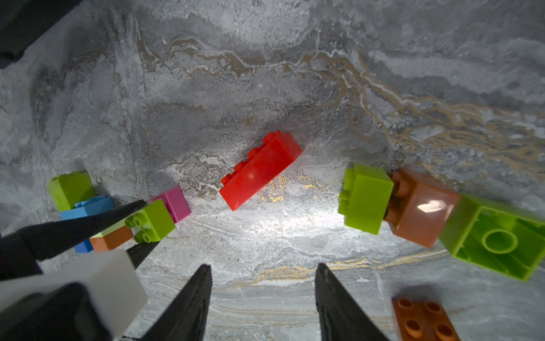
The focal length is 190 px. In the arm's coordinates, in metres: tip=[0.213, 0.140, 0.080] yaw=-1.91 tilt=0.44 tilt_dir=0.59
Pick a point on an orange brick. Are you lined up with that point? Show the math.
Orange brick: at (106, 243)
Going straight down, the gripper lands at: (296, 212)
Gap right in the image ≈ -0.220 m
Gap up in the image ≈ -0.062 m
Image right, in the arm's axes = (cos(yaw), sin(yaw)) = (cos(-1.91), sin(-1.91)) = (-0.333, -0.943)
Image up, in the arm's axes = (-sin(yaw), cos(yaw)) = (0.943, -0.333)
Move = gap right × image right + gap up × image up = -0.220 × (-0.333, -0.943) + (-0.062) × (0.943, -0.333) = (0.015, 0.228) m
New position = tip + move = (0.213, 0.140) + (0.015, 0.228) = (0.228, 0.368) m
Distance to move = √(0.015² + 0.228²) = 0.228 m
Lined up (within 0.02 m)? 0.228 ≥ 0.02, so no
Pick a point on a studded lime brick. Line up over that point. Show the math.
Studded lime brick: at (152, 218)
Going straight down, the gripper lands at: (296, 212)
Gap right in the image ≈ -0.129 m
Gap up in the image ≈ -0.013 m
Image right, in the arm's axes = (cos(yaw), sin(yaw)) = (cos(-1.91), sin(-1.91)) = (-0.333, -0.943)
Image up, in the arm's axes = (-sin(yaw), cos(yaw)) = (0.943, -0.333)
Move = gap right × image right + gap up × image up = -0.129 × (-0.333, -0.943) + (-0.013) × (0.943, -0.333) = (0.031, 0.126) m
New position = tip + move = (0.213, 0.140) + (0.031, 0.126) = (0.244, 0.266) m
Distance to move = √(0.031² + 0.126²) = 0.130 m
Lined up to begin with (within 0.02 m)? 0.130 ≥ 0.02, so no
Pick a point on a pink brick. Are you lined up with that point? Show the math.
Pink brick: at (173, 197)
Going straight down, the gripper lands at: (296, 212)
Gap right in the image ≈ -0.128 m
Gap up in the image ≈ -0.001 m
Image right, in the arm's axes = (cos(yaw), sin(yaw)) = (cos(-1.91), sin(-1.91)) = (-0.333, -0.943)
Image up, in the arm's axes = (-sin(yaw), cos(yaw)) = (0.943, -0.333)
Move = gap right × image right + gap up × image up = -0.128 × (-0.333, -0.943) + (-0.001) × (0.943, -0.333) = (0.042, 0.121) m
New position = tip + move = (0.213, 0.140) + (0.042, 0.121) = (0.255, 0.261) m
Distance to move = √(0.042² + 0.121²) = 0.128 m
Lined up (within 0.02 m)? 0.128 ≥ 0.02, so no
